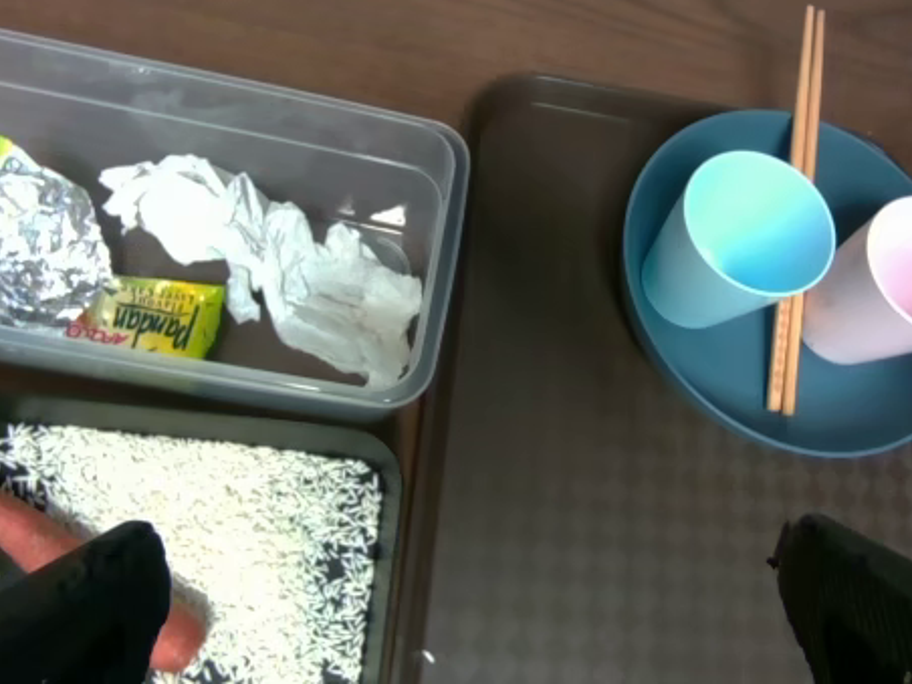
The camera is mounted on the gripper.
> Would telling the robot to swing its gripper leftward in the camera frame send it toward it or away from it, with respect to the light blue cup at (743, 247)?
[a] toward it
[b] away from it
b
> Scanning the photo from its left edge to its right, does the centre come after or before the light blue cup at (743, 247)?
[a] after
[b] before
b
